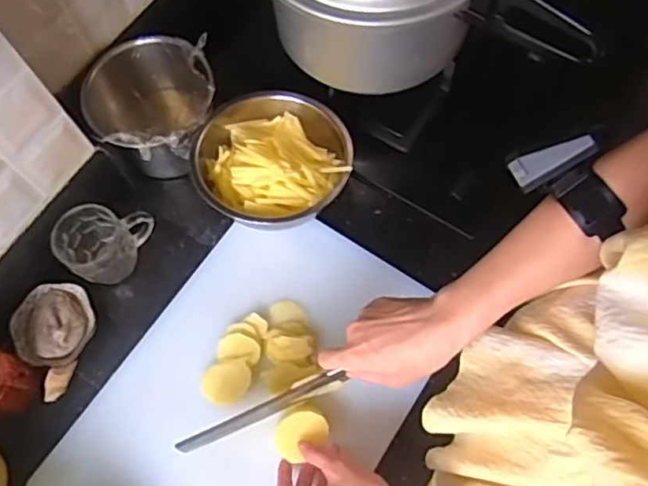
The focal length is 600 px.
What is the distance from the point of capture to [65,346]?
67.8 cm

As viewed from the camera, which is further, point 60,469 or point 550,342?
point 60,469

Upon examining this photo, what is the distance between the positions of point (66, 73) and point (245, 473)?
518 mm

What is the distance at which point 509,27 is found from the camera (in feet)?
1.940

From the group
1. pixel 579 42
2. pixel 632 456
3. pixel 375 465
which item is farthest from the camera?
pixel 375 465

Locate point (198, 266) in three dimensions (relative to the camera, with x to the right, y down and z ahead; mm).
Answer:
(-153, 27, 738)

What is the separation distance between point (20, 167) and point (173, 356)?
267 mm

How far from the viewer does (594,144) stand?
1.494 feet

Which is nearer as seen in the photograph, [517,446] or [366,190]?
[517,446]

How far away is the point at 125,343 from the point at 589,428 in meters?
0.538

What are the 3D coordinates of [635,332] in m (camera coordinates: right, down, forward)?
(0.171, 0.048, 0.328)

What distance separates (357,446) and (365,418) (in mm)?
29

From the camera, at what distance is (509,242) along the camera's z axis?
19.71 inches

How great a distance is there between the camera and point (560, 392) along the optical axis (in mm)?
446

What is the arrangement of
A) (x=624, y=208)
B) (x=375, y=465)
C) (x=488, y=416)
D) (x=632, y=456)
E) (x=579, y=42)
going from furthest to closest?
1. (x=375, y=465)
2. (x=579, y=42)
3. (x=488, y=416)
4. (x=624, y=208)
5. (x=632, y=456)

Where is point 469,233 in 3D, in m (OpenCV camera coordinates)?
(0.179, -0.013, 0.729)

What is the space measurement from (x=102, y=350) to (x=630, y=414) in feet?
1.848

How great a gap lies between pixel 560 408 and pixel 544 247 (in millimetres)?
123

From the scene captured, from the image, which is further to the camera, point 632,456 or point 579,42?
point 579,42

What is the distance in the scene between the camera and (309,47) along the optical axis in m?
0.667

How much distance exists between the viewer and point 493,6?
57.8cm

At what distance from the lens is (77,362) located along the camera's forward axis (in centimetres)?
69.3

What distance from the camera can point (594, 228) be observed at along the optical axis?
0.459m
